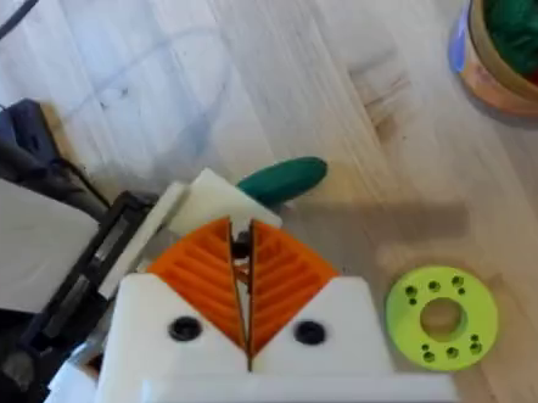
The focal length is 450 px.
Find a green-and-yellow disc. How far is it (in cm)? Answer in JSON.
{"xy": [449, 351], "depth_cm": 38.2}
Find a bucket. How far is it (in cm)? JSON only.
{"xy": [493, 80], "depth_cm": 31.7}
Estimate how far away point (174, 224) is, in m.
0.24
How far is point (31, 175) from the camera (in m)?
0.24
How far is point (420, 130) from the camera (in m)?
0.39
